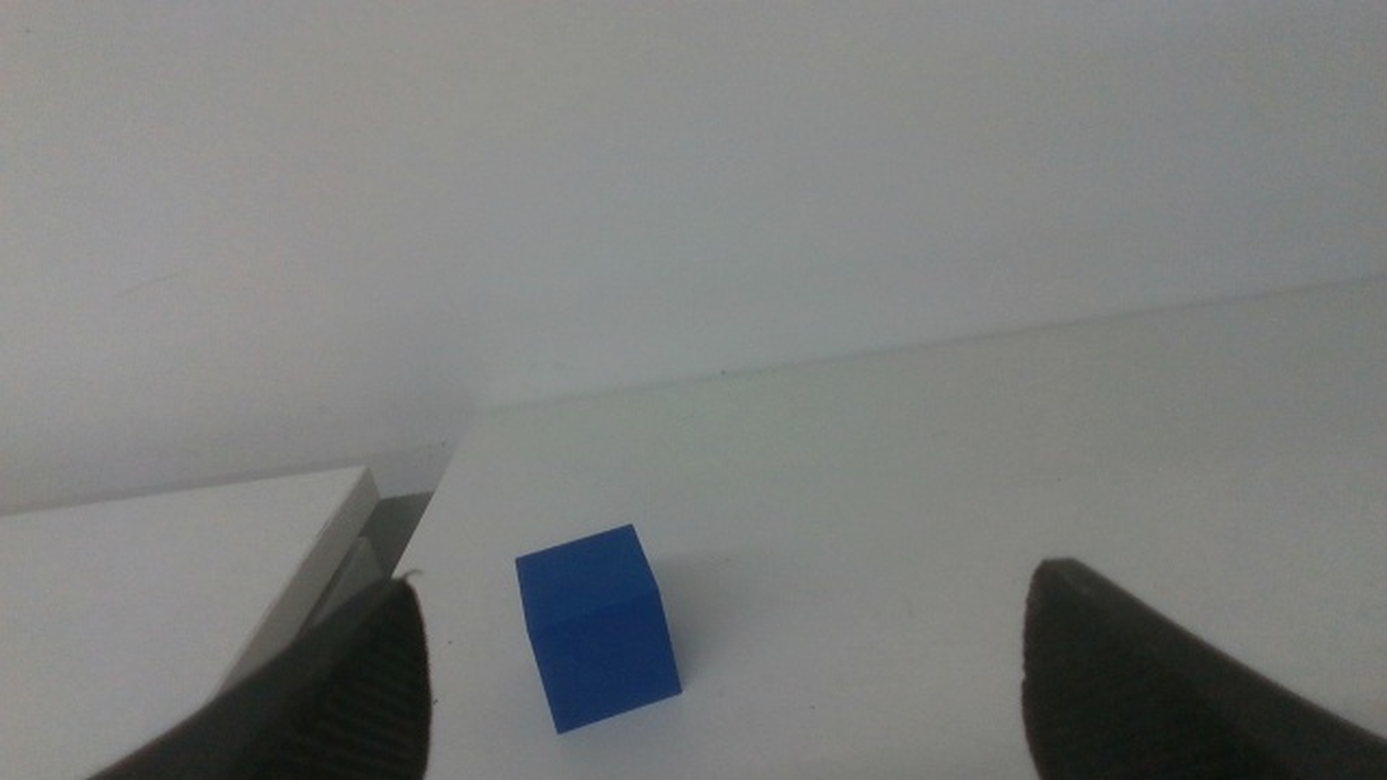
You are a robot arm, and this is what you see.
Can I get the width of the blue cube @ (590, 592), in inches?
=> Roughly 1.9 inches.
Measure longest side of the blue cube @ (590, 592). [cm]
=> Roughly 6.8 centimeters.
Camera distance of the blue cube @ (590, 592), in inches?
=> Roughly 14.5 inches.
